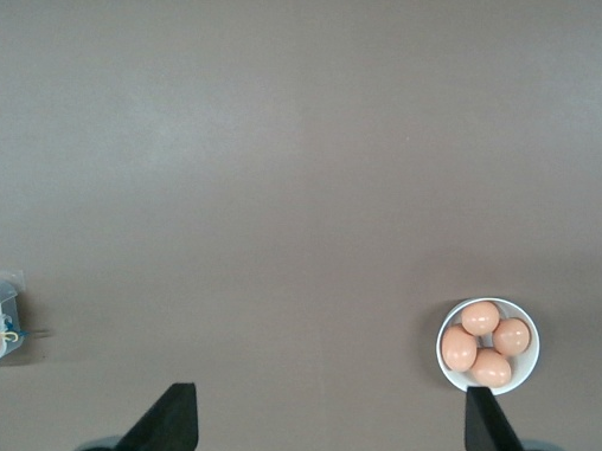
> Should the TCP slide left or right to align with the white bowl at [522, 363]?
Hmm, right.
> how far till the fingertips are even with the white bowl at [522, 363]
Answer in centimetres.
That'd be 35.6 centimetres.
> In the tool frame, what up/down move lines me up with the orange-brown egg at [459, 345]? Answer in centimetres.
Shift 11.6 centimetres down.
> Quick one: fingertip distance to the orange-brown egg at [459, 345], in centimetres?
Close to 39.2 centimetres.
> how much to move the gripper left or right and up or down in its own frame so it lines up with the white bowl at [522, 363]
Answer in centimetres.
The gripper should go 19.7 centimetres right and 14.1 centimetres down.
